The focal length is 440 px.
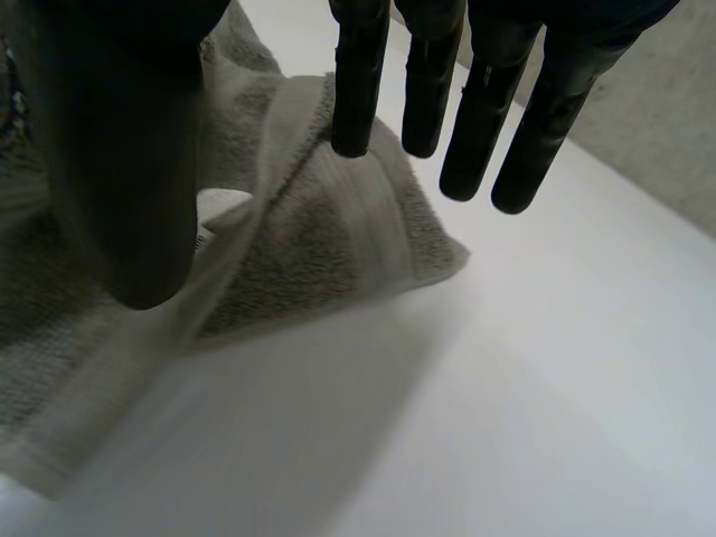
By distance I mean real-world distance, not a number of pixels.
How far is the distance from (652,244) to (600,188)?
0.102m

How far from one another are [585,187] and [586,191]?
1.2 centimetres

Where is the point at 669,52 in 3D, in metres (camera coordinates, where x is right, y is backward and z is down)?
(0.407, -0.564, -0.275)

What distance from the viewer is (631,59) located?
588mm

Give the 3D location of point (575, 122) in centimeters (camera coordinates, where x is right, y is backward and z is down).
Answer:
(32.9, -65.0, -21.2)

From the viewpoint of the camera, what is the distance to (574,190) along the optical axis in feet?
1.621

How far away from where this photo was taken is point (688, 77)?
562 mm

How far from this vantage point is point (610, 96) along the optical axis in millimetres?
616

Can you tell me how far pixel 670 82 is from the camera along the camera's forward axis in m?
0.573

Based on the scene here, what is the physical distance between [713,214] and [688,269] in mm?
204

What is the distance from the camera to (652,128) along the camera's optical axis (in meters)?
0.602

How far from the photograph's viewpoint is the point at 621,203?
0.537 m

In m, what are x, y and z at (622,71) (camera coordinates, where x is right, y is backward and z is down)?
(0.368, -0.597, -0.265)

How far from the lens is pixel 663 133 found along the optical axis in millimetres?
597

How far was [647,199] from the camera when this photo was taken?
0.603m
